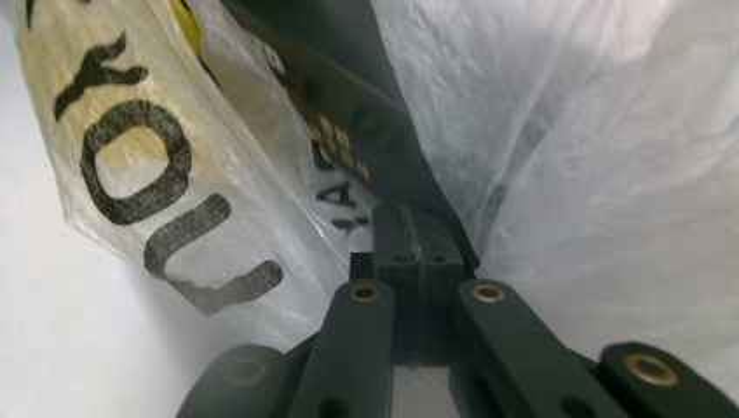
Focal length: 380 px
**Question:** How far away does pixel 185,370 sit from the point where this was shot, in mm?
**Answer:** 116

**Question:** I'd like the distance from the camera to pixel 363,286. Give it in mm.
**Answer:** 74

**Question:** Can you tell how far pixel 513,309 is from the camera, in mm?
**Answer:** 66

**Question:** What's the z-distance of pixel 56,375 from the camera, in mm?
**Answer:** 118

